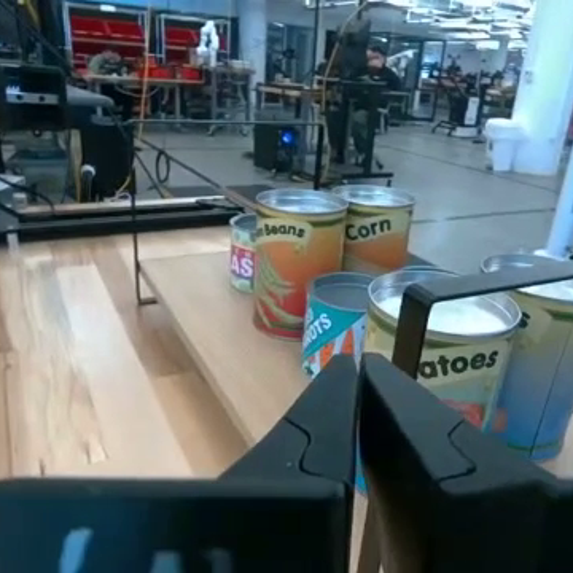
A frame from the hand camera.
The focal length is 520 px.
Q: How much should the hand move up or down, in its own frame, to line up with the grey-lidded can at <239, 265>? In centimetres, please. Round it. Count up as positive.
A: -9
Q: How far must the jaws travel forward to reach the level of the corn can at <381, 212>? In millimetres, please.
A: 277
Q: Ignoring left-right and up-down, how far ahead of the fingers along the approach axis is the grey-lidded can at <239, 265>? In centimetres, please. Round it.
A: 35
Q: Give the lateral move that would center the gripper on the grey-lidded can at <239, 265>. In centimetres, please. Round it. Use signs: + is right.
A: -7
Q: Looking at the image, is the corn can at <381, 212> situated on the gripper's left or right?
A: right
